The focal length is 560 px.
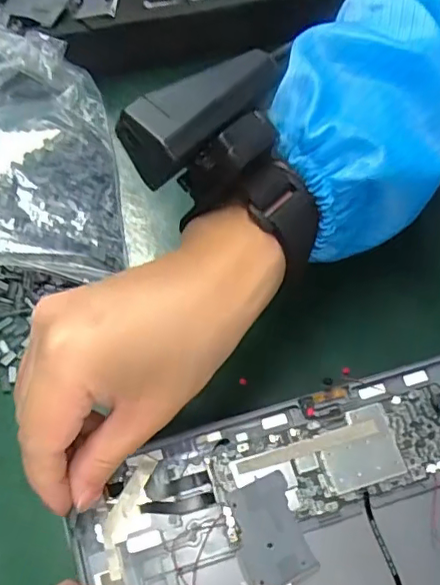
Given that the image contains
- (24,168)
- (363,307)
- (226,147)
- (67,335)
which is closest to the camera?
(67,335)

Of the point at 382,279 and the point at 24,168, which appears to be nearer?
the point at 382,279

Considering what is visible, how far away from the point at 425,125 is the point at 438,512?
0.188 meters

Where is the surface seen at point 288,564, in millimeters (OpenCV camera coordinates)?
(32, 126, 241)

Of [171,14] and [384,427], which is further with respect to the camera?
[171,14]

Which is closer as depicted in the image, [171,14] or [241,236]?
[241,236]

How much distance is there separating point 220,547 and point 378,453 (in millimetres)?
91

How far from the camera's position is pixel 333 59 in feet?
0.866

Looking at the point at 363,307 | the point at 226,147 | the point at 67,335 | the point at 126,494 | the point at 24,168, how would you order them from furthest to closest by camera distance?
the point at 24,168 → the point at 363,307 → the point at 126,494 → the point at 226,147 → the point at 67,335

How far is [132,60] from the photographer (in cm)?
42.9

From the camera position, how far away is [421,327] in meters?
0.349

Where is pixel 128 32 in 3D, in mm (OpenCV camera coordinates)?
(-62, -175, 419)

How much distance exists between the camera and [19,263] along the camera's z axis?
341mm

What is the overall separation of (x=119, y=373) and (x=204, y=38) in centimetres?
30.5

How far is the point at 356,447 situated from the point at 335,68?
0.179 m

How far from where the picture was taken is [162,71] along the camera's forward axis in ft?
1.433

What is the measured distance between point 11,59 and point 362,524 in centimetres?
34.1

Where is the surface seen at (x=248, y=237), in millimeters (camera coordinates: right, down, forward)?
(13, -22, 242)

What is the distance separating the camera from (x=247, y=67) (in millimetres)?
246

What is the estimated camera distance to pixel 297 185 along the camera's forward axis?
25.0 centimetres

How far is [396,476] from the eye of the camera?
264 millimetres

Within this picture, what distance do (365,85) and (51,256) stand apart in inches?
7.73

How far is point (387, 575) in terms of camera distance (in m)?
0.244
